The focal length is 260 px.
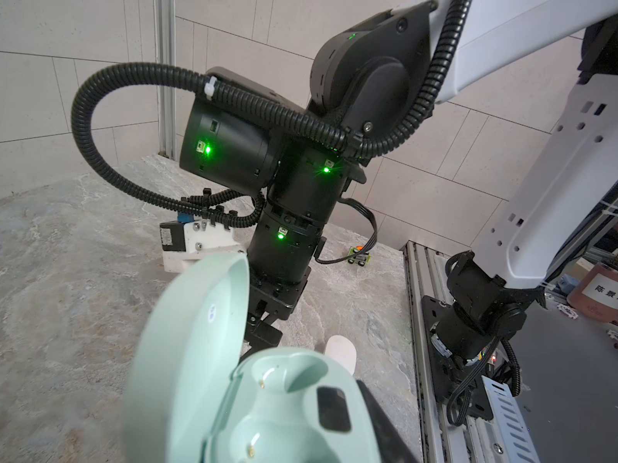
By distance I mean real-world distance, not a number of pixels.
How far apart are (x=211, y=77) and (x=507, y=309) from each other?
39.1cm

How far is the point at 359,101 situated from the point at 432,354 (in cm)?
36.8

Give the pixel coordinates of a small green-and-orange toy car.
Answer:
(358,257)

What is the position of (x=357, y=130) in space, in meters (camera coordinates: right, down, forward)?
(0.029, -0.059, 0.168)

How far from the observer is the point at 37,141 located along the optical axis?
458 millimetres

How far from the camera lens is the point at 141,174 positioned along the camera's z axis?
59.8 cm

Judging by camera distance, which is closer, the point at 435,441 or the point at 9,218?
the point at 435,441

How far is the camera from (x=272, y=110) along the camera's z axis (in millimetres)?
165

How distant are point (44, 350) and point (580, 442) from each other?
0.664 m

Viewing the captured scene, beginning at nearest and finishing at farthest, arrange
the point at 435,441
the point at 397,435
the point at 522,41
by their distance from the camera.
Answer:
the point at 397,435 < the point at 522,41 < the point at 435,441

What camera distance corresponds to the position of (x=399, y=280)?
0.543 m

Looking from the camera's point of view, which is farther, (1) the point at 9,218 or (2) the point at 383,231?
(2) the point at 383,231

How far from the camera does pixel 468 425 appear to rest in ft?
1.062

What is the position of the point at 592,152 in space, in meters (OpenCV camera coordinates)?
(0.245, -0.064, 0.246)

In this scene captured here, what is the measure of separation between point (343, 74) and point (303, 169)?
0.060 meters

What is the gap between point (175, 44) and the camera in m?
0.644

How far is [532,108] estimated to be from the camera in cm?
54.0

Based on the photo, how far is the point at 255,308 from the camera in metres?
0.205
